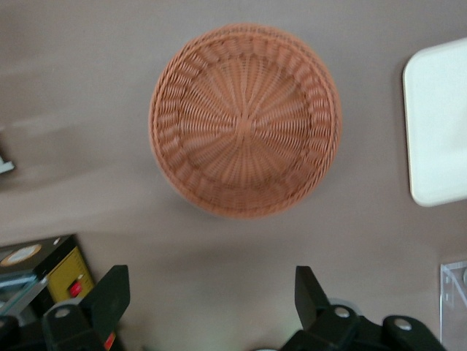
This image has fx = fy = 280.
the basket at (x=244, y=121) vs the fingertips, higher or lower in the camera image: higher
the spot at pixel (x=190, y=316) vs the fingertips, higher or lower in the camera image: lower
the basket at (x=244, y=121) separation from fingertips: 0.342 metres
